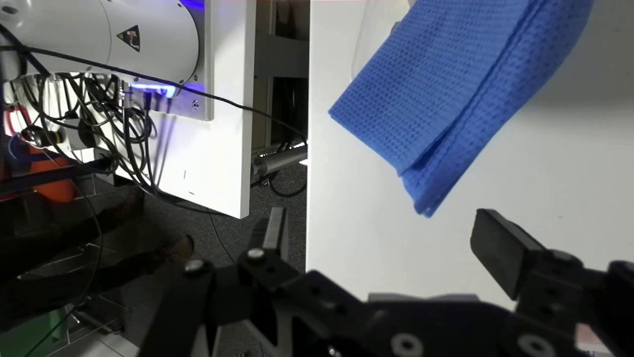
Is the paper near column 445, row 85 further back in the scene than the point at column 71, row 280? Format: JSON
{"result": false}
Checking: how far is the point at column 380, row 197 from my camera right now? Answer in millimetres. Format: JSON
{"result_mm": 334}
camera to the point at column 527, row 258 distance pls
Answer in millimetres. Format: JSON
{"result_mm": 127}
